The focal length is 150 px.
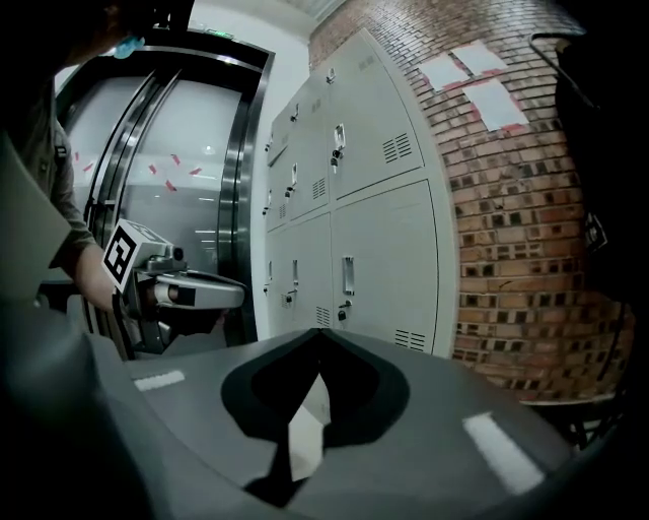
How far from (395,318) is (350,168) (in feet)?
1.379

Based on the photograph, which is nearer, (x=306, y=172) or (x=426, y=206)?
(x=426, y=206)

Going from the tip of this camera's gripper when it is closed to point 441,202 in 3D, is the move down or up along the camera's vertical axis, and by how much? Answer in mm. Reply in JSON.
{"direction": "up", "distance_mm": 156}

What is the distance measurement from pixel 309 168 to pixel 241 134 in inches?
38.52

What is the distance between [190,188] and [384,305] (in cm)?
127.9

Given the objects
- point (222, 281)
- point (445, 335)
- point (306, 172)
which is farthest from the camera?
point (306, 172)

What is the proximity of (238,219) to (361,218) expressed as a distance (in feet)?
2.490

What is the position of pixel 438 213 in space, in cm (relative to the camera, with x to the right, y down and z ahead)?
(21.8, -8.2, 24.8)

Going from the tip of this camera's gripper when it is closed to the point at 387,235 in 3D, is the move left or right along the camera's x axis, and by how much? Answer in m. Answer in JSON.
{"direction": "right", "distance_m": 0.152}

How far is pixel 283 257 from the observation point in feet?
2.385

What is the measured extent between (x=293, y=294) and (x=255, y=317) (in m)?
0.409

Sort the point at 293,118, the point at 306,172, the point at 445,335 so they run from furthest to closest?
the point at 293,118 > the point at 306,172 > the point at 445,335

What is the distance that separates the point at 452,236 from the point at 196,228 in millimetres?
1241

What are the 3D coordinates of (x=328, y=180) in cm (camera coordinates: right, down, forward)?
(1.1, -25.8, 48.6)

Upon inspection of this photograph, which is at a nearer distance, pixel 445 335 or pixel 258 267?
pixel 445 335

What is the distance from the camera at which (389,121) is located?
0.300 meters

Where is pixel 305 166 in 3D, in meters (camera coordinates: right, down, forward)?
(-0.080, -0.380, 0.586)

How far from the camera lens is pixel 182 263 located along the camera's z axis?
0.178 m

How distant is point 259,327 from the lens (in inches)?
34.31

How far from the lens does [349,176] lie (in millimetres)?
416

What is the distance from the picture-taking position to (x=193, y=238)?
0.815m

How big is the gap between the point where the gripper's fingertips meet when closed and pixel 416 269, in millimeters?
266

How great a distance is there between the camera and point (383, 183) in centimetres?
33.5

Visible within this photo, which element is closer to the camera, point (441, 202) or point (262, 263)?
point (441, 202)

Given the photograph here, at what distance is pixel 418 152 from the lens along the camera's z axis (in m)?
0.264

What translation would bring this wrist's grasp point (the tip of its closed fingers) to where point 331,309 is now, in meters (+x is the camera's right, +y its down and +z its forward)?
(0.027, 0.116, 0.370)

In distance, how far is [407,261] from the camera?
11.87 inches
